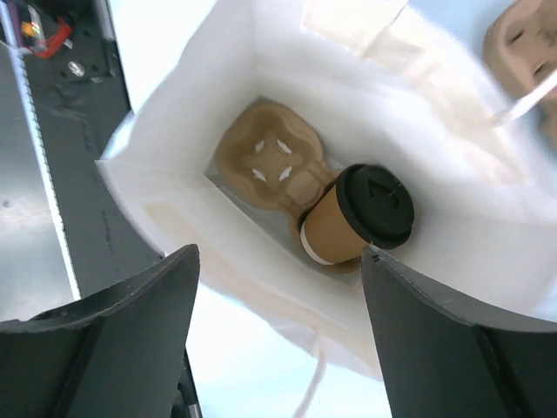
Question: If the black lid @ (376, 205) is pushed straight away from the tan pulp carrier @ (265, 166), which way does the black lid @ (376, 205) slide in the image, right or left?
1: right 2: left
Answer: 1

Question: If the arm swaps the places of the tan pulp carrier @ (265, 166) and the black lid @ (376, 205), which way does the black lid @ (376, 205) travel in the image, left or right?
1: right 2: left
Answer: 2

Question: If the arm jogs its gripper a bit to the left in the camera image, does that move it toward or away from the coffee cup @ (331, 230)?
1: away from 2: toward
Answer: 1

